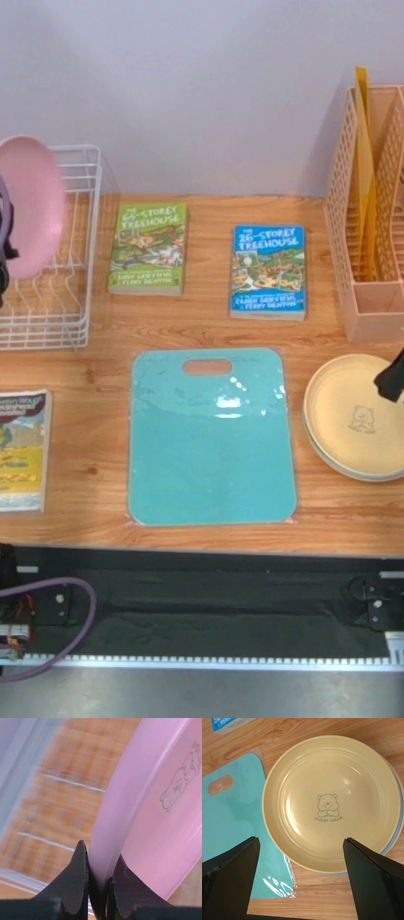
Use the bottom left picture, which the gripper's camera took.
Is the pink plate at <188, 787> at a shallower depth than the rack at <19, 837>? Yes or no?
yes

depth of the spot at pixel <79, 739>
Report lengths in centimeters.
about 51.6 cm

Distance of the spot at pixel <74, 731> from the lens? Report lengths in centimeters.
about 52.3 cm

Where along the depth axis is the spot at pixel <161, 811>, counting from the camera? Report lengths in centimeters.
about 16.3 cm

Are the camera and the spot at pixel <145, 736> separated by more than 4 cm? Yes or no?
yes

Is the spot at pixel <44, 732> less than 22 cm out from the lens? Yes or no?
no

